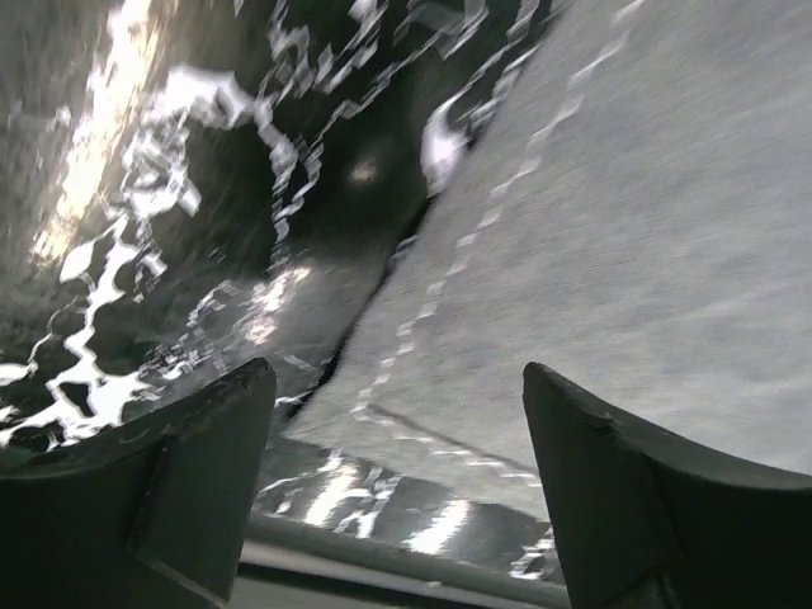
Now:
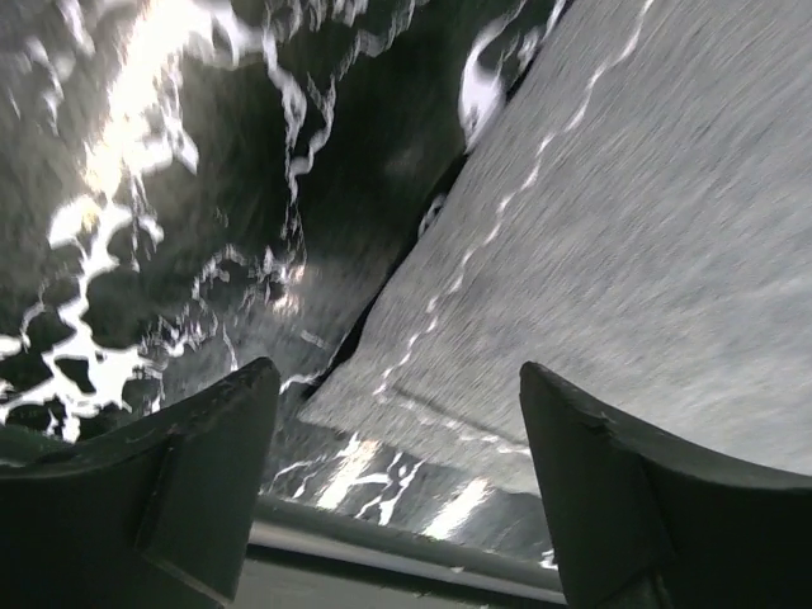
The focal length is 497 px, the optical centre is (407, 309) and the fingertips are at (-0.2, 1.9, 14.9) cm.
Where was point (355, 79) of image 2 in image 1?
[337, 136]
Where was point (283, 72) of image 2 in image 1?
[276, 131]
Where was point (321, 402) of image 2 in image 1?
[305, 420]
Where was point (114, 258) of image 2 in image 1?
[119, 291]
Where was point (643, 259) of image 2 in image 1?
[590, 288]
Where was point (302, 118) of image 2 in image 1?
[292, 167]
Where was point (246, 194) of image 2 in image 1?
[240, 234]
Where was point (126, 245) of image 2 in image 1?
[129, 279]
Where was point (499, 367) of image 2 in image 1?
[467, 385]
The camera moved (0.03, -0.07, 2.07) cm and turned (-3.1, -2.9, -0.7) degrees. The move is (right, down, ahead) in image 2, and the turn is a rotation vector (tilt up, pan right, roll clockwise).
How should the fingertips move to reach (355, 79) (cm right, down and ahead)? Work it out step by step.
In image 1: (337, 136)
Lens distortion: small
Without the rotation = (337, 136) rotated by (3.1, 2.9, 0.7) degrees = (364, 106)
Disparity in y = 106 - 79 = 27 px
Pixels from centre = 106 - 309 = -203 px
Depth = (focal length · move down - pixels from centre · move ahead) / disparity = (497 · (-0.07) - (-203) · 2.07) / 27 = (-34.79 - (-420.21)) / 27 = 385.42 / 27 = 14.3 cm
Right of the camera = (x - centre x) · depth / focal length = (355 - 407) · 14.3 / 497 = -1.5 cm
Down from the camera = (y - centre y) · depth / focal length = (79 - 309) · 14.3 / 497 = -6.6 cm
From the fingertips = (right, down, depth) - fingertips = (-1.5, -6.6, 14.3) - (-0.2, 1.9, 14.9) = (-1.3, -8.5, -0.6) cm
If I closed now, would that point be between the fingertips? no
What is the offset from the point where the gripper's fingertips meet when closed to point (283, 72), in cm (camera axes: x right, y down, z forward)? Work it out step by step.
In image 1: (276, 131)
Lens distortion: small
Without the rotation = (276, 131) rotated by (3.1, 2.9, 0.7) degrees = (302, 101)
Disparity in y = 101 - 72 = 29 px
Pixels from centre = 101 - 309 = -208 px
Depth = (focal length · move down - pixels from centre · move ahead) / disparity = (497 · (-0.07) - (-208) · 2.07) / 29 = (-34.79 - (-430.56)) / 29 = 395.77 / 29 = 13.6 cm
Right of the camera = (x - centre x) · depth / focal length = (283 - 407) · 13.6 / 497 = -3.4 cm
Down from the camera = (y - centre y) · depth / focal length = (72 - 309) · 13.6 / 497 = -6.5 cm
From the fingertips = (right, down, depth) - fingertips = (-3.4, -6.5, 13.6) - (-0.2, 1.9, 14.9) = (-3.2, -8.4, -1.3) cm
If I closed now, would that point be between the fingertips? no
